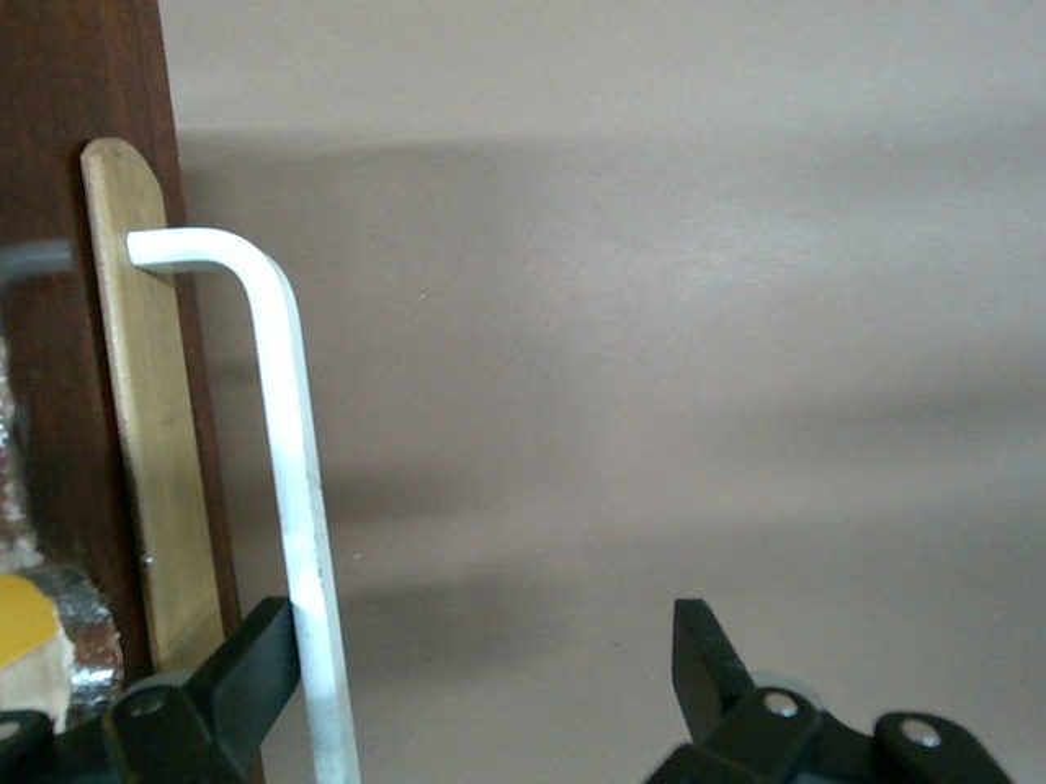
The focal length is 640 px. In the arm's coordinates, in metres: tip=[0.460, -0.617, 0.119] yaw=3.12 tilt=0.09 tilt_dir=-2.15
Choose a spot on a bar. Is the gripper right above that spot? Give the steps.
Bar: pixel (303, 490)
Where the gripper would land: (493, 532)
Gap right in the picture ≈ -0.039 m
Gap up in the picture ≈ 0.043 m
Picture right, in the arm's axes = (cos(yaw), sin(yaw)) = (cos(3.12), sin(3.12)) = (-1.000, 0.022)
Picture up, in the arm's axes = (-sin(yaw), cos(yaw)) = (-0.022, -1.000)
Move = gap right * picture right + gap up * picture up = -0.039 * (-1.000, 0.022) + 0.043 * (-0.022, -1.000) = (0.038, -0.044) m
Goal = tip + move = (0.460, -0.617) + (0.038, -0.044) = (0.498, -0.661) m
Length of the move = sqrt(0.038^2 + (-0.044)^2) = 0.058 m
Lined up (within 0.02 m)? 0.058 >= 0.02, so no
